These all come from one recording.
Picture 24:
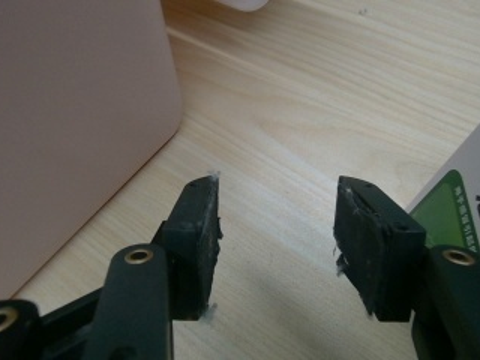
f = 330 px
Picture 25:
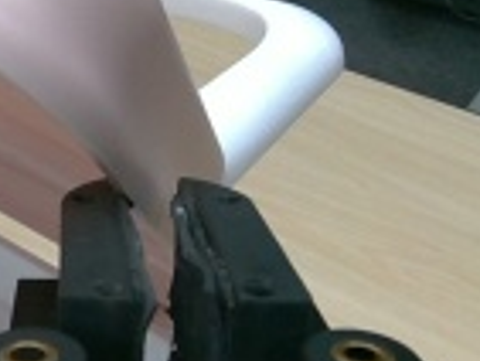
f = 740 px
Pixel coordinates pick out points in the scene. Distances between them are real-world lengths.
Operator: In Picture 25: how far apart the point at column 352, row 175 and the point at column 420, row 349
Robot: roughly 5.2in
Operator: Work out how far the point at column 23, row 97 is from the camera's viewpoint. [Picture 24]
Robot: roughly 4.0in
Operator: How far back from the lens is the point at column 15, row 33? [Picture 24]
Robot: roughly 3.5in
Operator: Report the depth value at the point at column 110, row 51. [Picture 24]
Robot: roughly 4.7in
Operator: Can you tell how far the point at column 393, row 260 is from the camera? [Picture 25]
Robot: roughly 17.0in
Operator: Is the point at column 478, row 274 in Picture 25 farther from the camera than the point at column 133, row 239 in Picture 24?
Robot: yes
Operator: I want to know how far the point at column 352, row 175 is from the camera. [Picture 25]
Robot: roughly 19.1in
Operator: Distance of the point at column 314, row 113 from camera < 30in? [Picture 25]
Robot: yes
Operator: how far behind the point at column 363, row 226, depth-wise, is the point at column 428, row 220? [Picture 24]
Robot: roughly 1.8in
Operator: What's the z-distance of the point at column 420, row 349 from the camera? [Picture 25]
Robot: roughly 15.2in
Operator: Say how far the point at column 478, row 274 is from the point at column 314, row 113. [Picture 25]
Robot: roughly 6.2in
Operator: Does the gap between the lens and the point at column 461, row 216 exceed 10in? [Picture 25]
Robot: yes
